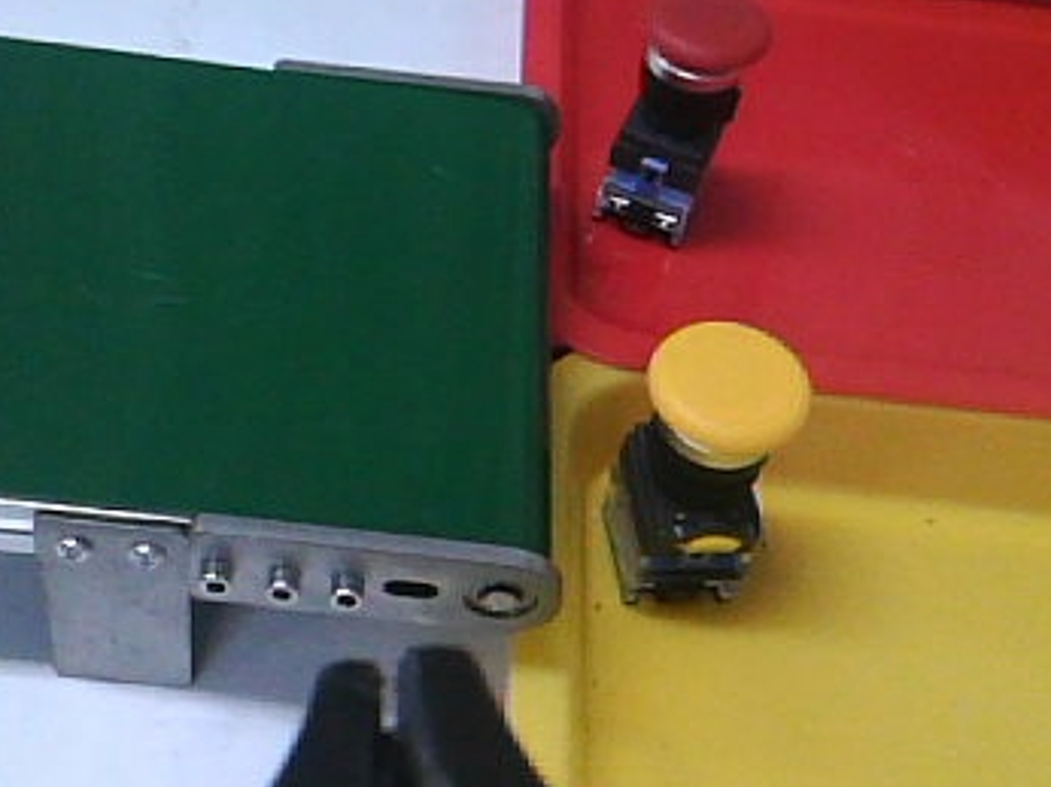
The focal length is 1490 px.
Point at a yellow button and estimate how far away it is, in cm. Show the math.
Pixel: (724, 384)
Opposite edges: (682, 329), (777, 448)
Apparent size = √((777 − 682)² + (448 − 329)²) = 152 px
Actual size ≈ 3.7 cm
Distance = focal length × actual size / apparent size = 1490 × 3.7 / 152 = 36.3 cm
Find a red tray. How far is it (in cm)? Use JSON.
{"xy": [1043, 171], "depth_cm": 52.0}
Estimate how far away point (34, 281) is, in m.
0.357
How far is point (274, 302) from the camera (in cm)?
36.1
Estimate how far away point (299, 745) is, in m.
0.097
